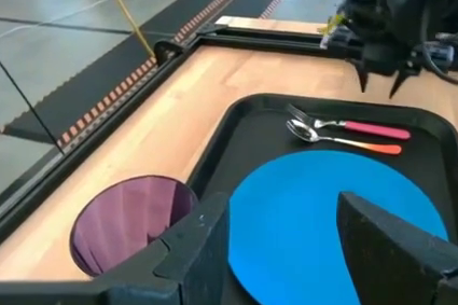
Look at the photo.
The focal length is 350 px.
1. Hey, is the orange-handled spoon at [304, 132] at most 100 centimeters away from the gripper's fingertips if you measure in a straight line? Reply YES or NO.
YES
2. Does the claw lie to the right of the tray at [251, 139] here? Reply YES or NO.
YES
